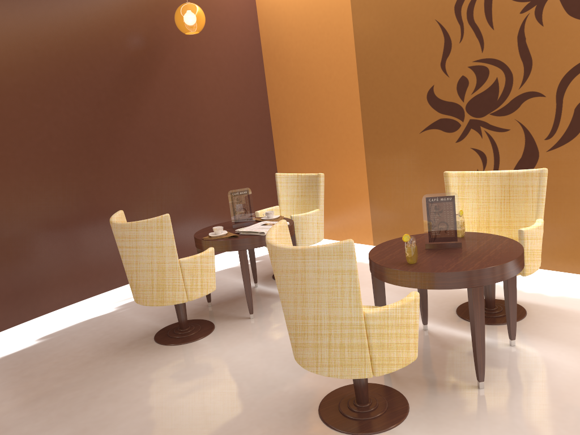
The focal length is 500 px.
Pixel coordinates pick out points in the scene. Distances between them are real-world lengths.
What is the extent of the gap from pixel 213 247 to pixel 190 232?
1.99 m

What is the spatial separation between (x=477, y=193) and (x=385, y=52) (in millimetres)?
1801

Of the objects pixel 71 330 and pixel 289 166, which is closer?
pixel 71 330

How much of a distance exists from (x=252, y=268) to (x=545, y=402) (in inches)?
114

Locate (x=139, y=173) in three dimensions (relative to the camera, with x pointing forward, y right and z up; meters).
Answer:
(5.22, -1.57, 0.46)

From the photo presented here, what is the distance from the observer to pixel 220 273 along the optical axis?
218 inches

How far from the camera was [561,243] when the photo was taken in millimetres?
3954

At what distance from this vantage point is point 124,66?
505 cm

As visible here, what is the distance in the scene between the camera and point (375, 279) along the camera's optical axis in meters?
2.96

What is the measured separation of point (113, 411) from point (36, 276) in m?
2.06

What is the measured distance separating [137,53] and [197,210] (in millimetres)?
1779

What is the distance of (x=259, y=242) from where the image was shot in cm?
398

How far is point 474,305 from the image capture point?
2.60 meters

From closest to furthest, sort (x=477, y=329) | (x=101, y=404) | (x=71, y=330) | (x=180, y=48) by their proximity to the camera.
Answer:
(x=477, y=329)
(x=101, y=404)
(x=71, y=330)
(x=180, y=48)

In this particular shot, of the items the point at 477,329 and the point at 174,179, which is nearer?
the point at 477,329

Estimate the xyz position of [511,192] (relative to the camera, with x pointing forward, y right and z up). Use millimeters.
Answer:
(3696, 1628, 185)

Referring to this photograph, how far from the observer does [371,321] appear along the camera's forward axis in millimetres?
2200

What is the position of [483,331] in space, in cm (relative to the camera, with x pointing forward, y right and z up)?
(263, 102, -60)

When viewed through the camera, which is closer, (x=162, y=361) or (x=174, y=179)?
(x=162, y=361)

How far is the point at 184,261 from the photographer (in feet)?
11.7

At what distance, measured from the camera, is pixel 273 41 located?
6.02 m

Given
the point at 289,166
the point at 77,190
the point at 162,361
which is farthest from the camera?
the point at 289,166

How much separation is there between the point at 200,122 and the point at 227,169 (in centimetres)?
65
